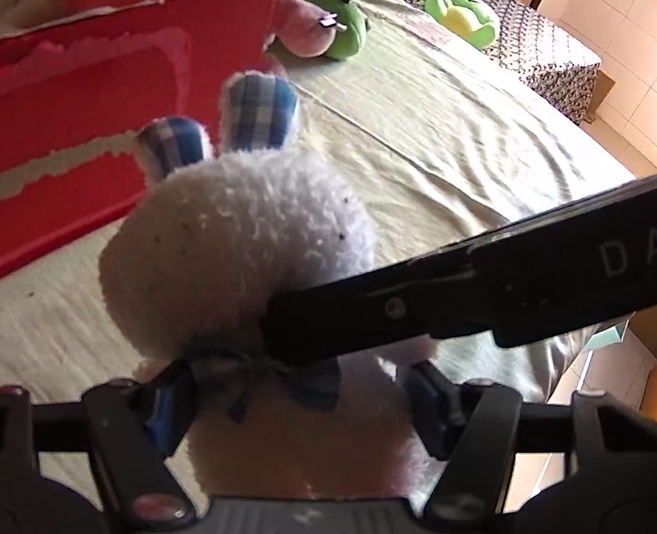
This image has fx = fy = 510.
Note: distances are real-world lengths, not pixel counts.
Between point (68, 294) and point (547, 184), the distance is 0.39m.
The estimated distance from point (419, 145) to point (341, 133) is 0.07m.
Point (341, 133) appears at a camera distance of 0.38m.
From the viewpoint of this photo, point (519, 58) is 0.96m away.
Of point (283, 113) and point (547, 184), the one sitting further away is point (547, 184).
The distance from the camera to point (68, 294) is 0.23m.
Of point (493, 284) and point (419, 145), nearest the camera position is point (493, 284).
